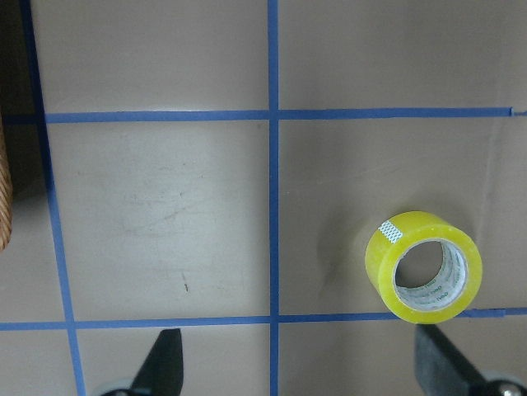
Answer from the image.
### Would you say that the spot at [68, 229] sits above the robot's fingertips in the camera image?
Yes.

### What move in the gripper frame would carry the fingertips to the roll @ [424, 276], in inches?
Move 6.9 in right, 2.5 in down and 11.2 in forward.

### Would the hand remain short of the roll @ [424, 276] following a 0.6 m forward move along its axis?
no

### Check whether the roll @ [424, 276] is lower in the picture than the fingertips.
No.

